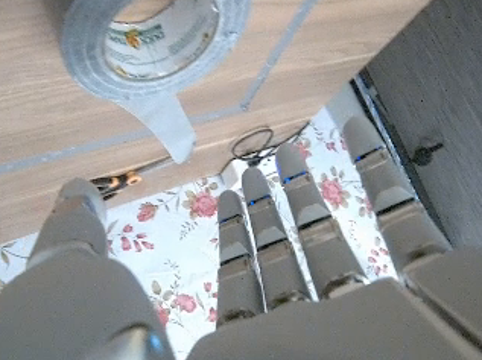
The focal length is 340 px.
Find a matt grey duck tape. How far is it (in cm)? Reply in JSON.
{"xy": [137, 56], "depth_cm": 26.3}
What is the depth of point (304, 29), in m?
0.377
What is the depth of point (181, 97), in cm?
40.5
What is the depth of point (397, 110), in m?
1.768
